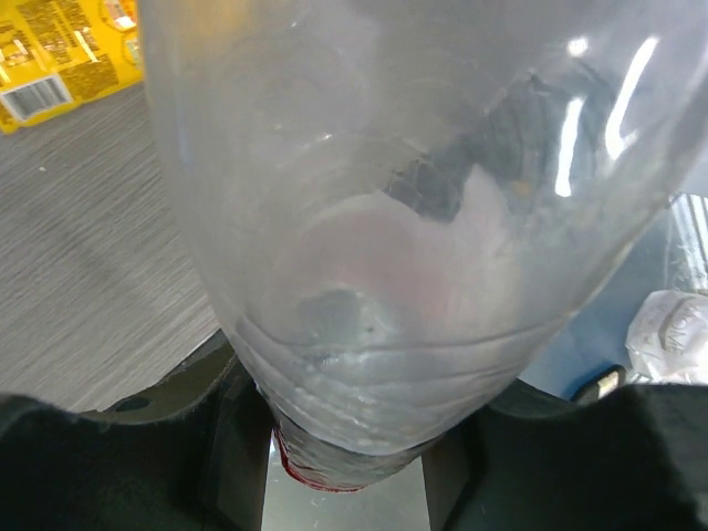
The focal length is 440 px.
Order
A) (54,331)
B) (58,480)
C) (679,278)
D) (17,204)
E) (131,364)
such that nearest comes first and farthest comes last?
1. (58,480)
2. (17,204)
3. (54,331)
4. (131,364)
5. (679,278)

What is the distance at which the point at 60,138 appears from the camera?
0.974 feet

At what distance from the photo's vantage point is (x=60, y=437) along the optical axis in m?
0.042

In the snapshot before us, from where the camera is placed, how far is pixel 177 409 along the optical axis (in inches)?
2.74

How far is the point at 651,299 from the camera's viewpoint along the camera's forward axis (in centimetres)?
64.2

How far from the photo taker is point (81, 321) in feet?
1.056

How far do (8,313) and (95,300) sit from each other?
54 mm

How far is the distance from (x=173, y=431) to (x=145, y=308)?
12.40 inches

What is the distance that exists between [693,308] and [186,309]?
641 millimetres

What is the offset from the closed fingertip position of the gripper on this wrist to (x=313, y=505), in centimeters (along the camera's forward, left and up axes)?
(29.4, 3.9, -22.5)

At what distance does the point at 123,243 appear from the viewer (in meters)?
0.326

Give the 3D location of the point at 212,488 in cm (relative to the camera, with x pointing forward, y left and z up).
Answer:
(7.6, 2.5, -3.9)

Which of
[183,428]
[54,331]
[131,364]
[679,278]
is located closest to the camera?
[183,428]

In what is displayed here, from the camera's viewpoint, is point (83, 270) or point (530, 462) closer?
point (530, 462)

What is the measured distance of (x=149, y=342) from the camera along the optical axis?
34.6 centimetres

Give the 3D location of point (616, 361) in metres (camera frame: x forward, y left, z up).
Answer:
(0.646, -0.393, -0.140)

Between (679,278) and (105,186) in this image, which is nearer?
(105,186)

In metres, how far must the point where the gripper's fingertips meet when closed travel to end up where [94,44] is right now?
0.227

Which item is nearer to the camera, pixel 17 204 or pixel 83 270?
pixel 17 204

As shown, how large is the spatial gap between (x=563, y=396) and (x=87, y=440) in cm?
66.3

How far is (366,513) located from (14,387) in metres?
0.359

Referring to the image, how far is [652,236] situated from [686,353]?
0.562 feet

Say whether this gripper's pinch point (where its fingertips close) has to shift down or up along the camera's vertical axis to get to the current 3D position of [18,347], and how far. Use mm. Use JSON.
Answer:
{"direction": "down", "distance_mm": 39}

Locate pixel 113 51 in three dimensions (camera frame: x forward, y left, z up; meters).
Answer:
(0.253, 0.142, 0.127)

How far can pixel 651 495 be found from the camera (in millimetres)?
34

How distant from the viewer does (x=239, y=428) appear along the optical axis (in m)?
0.092

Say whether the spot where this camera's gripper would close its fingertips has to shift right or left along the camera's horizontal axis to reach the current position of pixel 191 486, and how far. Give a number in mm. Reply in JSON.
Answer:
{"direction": "left", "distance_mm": 22}
